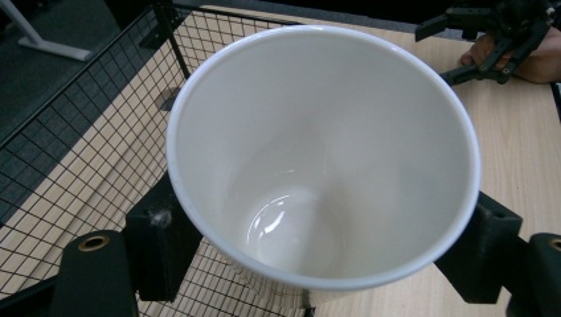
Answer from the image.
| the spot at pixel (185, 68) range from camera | 33 centimeters |
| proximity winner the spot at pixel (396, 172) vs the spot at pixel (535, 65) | The spot at pixel (396, 172) |
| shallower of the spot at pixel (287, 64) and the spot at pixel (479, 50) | The spot at pixel (287, 64) |
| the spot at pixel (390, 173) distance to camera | 9 centimeters |
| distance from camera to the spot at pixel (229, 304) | 27 centimeters |
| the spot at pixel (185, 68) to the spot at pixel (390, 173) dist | 30 centimeters |
